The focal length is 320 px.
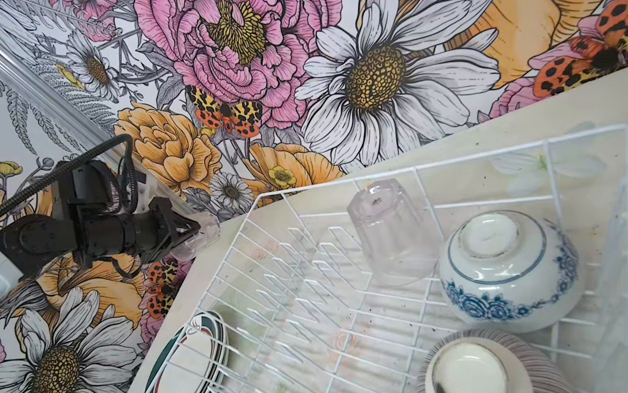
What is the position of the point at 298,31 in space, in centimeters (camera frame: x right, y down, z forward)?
(-2.6, -22.6, 50.7)

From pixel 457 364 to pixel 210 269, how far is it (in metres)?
0.63

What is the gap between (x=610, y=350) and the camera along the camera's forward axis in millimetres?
255

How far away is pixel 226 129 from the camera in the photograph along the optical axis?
677 millimetres

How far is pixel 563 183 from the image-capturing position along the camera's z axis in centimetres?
37.0

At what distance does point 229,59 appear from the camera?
22.31 inches

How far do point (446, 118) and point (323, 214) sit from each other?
251 millimetres

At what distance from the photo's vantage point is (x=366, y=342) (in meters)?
0.38

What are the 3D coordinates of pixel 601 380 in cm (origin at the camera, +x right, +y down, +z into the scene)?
(21.7, 13.1, 24.6)

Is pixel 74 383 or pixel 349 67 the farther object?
pixel 74 383

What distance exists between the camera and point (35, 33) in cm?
62.8

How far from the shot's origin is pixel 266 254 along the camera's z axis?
0.64 metres

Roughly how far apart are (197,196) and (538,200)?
2.480 feet

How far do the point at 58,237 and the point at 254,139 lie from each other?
1.272ft

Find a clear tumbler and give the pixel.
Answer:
[391, 236]

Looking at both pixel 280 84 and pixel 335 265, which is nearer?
pixel 335 265

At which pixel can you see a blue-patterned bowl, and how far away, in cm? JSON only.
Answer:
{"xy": [510, 271], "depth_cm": 26.6}

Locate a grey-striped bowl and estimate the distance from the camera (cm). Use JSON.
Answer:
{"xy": [490, 390], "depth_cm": 21.0}

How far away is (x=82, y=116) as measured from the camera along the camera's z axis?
0.75m

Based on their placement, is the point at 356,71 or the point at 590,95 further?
the point at 356,71
